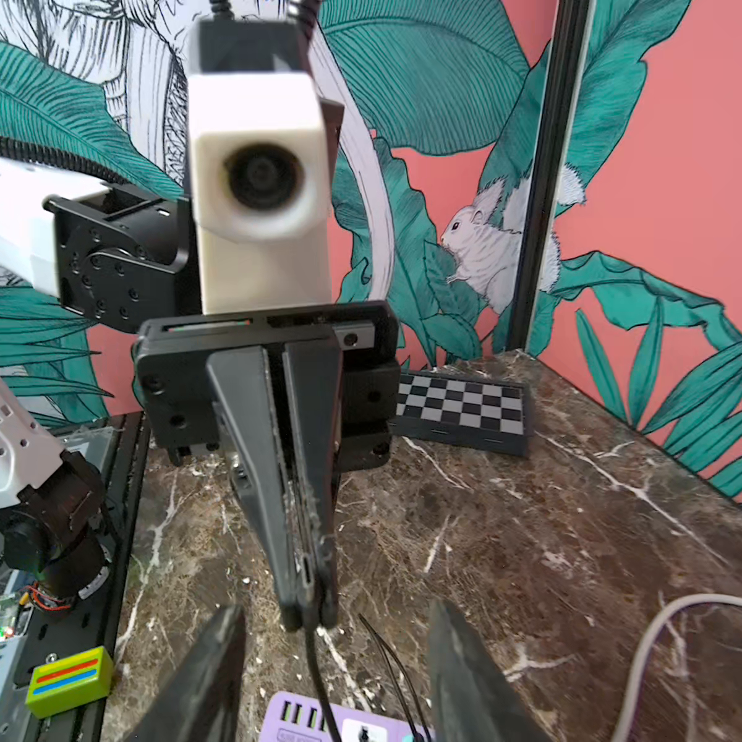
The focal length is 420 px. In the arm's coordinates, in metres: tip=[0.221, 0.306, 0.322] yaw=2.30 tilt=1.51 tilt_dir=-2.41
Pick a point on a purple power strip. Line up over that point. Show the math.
Purple power strip: at (302, 712)
Going straight down, the gripper lands at: (334, 635)
Gap right in the image: about -0.034 m
Gap up in the image: about 0.103 m, ignoring height (the point only appears below the landing spot because of the viewpoint)
Image right, in the arm's axes = (cos(yaw), sin(yaw)) = (cos(2.30), sin(2.30)) = (-0.666, 0.746)
Image up, in the arm's axes = (-sin(yaw), cos(yaw)) = (-0.746, -0.666)
Move = gap right * image right + gap up * image up = -0.034 * (-0.666, 0.746) + 0.103 * (-0.746, -0.666) = (-0.054, -0.094) m
Goal = tip + move = (0.221, 0.306) + (-0.054, -0.094) = (0.167, 0.212) m
Distance to move = sqrt((-0.054)^2 + (-0.094)^2) = 0.108 m
Lined up before the move (within 0.02 m)? 0.108 >= 0.02, so no
